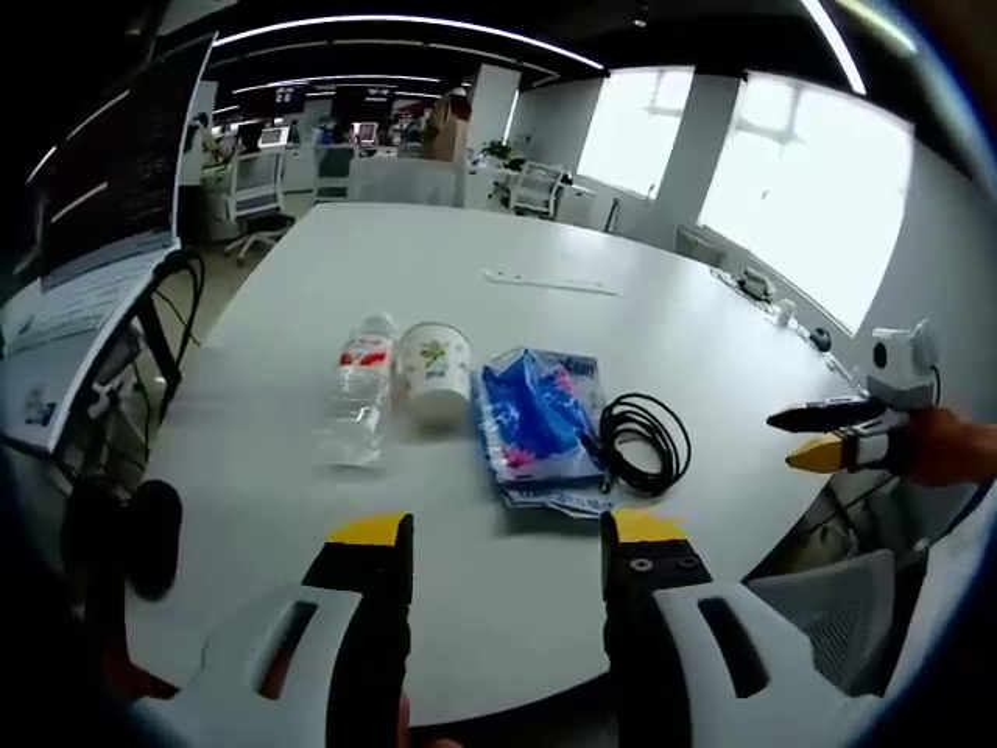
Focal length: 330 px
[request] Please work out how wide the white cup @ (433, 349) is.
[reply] 60 mm
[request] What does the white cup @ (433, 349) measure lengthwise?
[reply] 96 mm
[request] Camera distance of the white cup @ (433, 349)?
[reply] 287 mm
